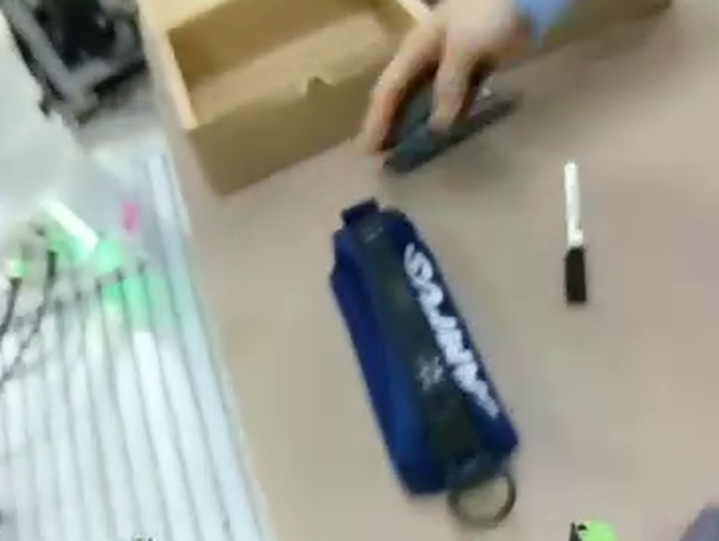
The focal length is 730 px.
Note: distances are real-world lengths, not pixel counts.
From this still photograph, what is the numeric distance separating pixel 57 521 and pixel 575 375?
531 mm

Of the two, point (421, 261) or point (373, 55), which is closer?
point (421, 261)

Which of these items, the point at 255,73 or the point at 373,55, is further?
the point at 255,73

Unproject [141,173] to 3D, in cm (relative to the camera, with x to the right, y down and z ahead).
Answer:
(-28.9, -13.5, 94.3)

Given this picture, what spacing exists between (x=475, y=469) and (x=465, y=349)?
0.078 m

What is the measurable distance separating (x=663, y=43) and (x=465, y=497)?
497mm

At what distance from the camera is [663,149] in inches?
23.30

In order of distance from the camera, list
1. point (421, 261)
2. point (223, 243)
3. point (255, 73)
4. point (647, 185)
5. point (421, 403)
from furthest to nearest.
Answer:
1. point (255, 73)
2. point (223, 243)
3. point (647, 185)
4. point (421, 261)
5. point (421, 403)

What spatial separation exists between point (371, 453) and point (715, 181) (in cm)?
36.1

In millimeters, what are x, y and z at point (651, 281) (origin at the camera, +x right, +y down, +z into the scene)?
(220, 4, 521)

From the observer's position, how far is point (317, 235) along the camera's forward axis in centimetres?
62.3

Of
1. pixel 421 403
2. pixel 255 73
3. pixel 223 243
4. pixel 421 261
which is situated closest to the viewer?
pixel 421 403

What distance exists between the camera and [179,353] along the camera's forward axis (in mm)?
760

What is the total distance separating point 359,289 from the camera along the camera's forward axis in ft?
1.678

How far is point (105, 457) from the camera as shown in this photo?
70.7cm

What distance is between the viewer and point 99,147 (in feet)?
7.415

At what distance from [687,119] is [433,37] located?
256mm

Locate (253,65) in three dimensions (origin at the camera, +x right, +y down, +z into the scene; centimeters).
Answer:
(-11.6, -23.2, 79.3)

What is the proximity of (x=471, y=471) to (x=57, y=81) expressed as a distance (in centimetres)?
229.6

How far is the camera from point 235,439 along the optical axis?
2.249 feet

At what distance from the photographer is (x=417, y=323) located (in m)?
0.464

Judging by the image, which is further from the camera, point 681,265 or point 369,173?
point 369,173

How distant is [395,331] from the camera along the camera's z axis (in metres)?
0.463
